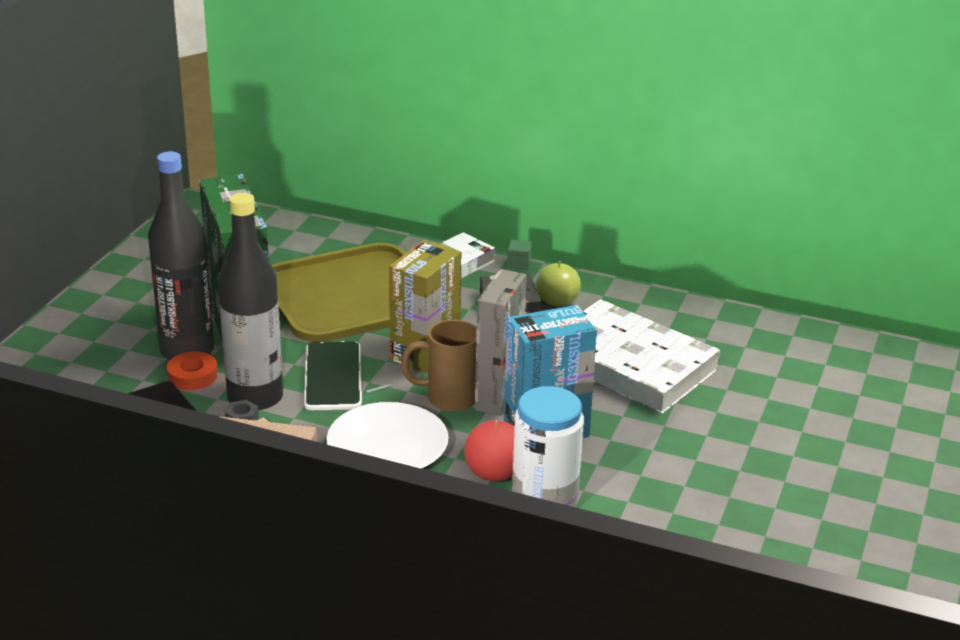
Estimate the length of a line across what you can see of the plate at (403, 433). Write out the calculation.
Real size ~ 15.0 cm
Opposite edges: (339, 417), (446, 444)
Apparent size = sqrt((446 - 339)**2 + (444 - 417)**2) = 110 px
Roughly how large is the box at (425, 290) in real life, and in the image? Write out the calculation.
Real size ~ 14.3 cm
Opposite edges: (425, 239), (425, 340)
Apparent size = 340 - 239 = 101 px
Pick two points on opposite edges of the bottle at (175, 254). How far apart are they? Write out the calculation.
Real size ~ 7.3 cm
Opposite edges: (150, 257), (205, 252)
Apparent size = sqrt((205 - 150)**2 + (257 - 252)**2) = 55 px
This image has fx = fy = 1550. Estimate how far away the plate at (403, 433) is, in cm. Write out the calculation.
Depth = focal length * real size / apparent size = 1550 * 15.0 / 110 = 211.4 cm
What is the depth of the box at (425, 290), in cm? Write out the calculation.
Depth = focal length * real size / apparent size = 1550 * 14.3 / 101 = 219.5 cm
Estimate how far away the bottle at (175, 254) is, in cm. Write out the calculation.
Depth = focal length * real size / apparent size = 1550 * 7.3 / 55 = 205.7 cm
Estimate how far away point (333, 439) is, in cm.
200.2
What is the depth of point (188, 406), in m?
2.076
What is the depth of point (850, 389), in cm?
215.7
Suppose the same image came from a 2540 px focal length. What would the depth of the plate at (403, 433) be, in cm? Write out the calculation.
Depth = focal length * real size / apparent size = 2540 * 15.0 / 110 = 346.4 cm
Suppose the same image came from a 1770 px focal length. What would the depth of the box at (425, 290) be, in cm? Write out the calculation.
Depth = focal length * real size / apparent size = 1770 * 14.3 / 101 = 250.6 cm
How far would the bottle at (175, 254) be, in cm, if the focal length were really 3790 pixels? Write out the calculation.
Depth = focal length * real size / apparent size = 3790 * 7.3 / 55 = 503.0 cm
